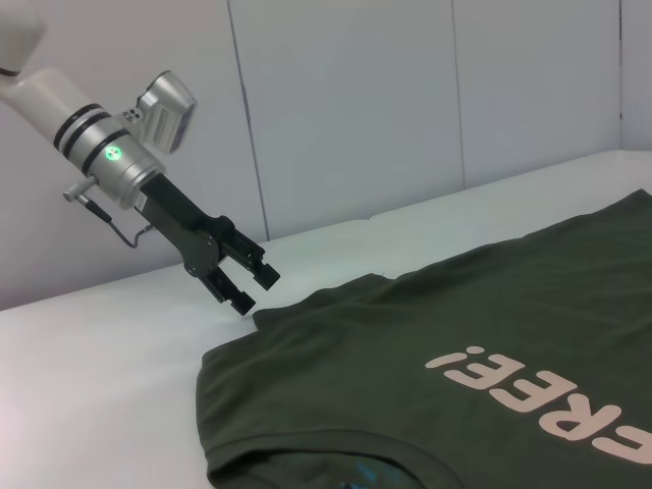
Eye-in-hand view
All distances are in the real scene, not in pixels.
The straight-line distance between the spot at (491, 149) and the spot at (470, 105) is 9.3 cm.
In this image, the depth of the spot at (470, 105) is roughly 109.2 cm.
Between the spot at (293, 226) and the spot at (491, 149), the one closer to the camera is the spot at (293, 226).
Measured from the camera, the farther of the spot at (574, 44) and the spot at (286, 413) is the spot at (574, 44).
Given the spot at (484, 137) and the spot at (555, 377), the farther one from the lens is the spot at (484, 137).
